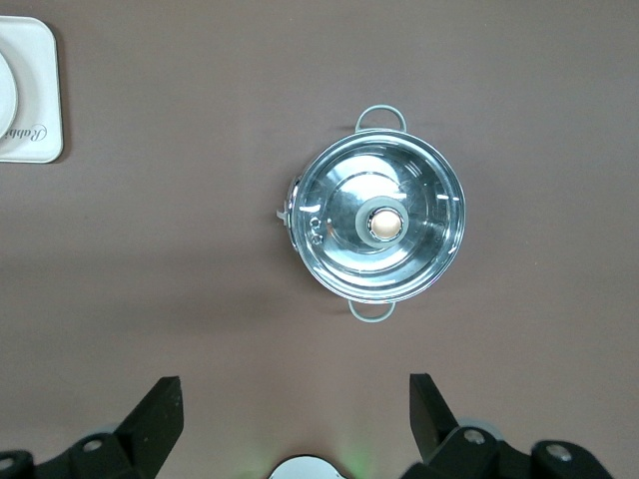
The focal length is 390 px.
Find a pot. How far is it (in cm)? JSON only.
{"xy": [373, 217], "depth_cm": 48.3}
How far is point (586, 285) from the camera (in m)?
0.689
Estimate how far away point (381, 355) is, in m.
0.699
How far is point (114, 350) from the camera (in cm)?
68.5
